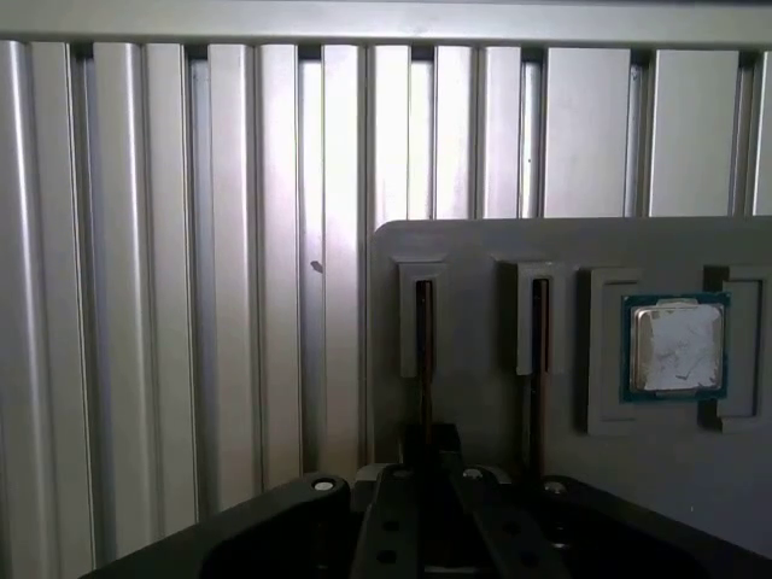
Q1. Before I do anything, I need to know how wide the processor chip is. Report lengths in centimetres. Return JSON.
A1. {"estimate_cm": 3.4}

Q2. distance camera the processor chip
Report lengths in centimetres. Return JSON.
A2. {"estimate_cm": 15.8}

